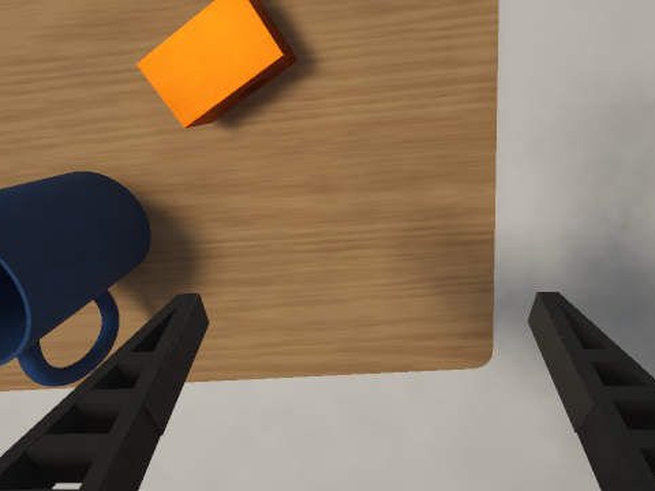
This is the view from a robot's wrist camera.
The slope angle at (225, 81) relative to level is 0 deg.
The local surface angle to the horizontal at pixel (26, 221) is 89 deg.
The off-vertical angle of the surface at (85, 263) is 1 deg.
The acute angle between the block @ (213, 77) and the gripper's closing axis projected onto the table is 32 deg.
